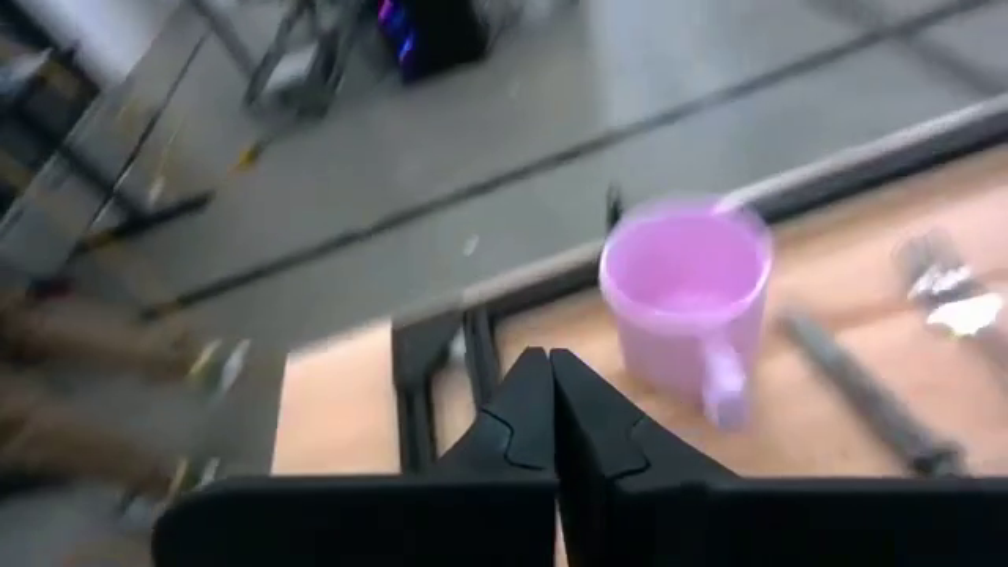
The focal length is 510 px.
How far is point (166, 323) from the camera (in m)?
2.011
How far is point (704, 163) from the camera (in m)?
1.698
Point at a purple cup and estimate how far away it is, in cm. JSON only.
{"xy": [687, 254], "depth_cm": 32.3}
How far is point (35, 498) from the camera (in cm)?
158.0
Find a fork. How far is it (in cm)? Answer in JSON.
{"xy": [964, 306], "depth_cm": 31.1}
